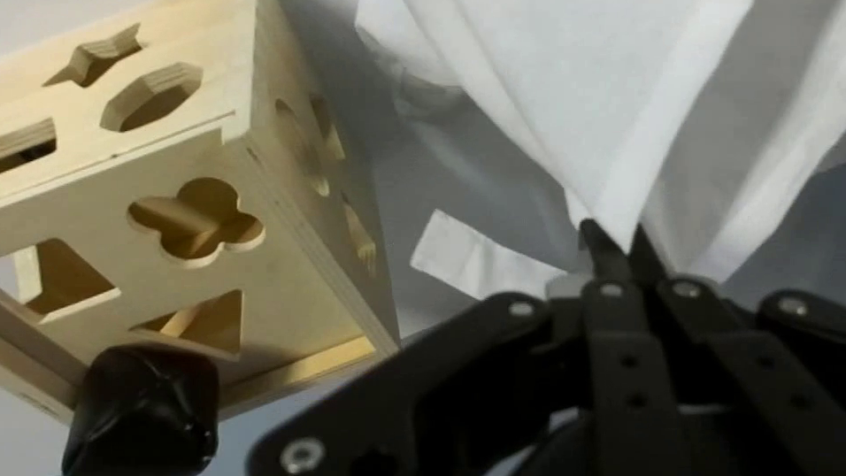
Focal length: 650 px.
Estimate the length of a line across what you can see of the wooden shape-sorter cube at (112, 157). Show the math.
Real size ≈ 15.8 cm
Edge pixels: (68, 33), (181, 348)
Apparent size = sqrt((181 - 68)^2 + (348 - 33)^2) = 335 px
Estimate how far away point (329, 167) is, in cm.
29.6
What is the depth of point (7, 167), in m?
0.26
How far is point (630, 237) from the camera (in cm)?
14.9
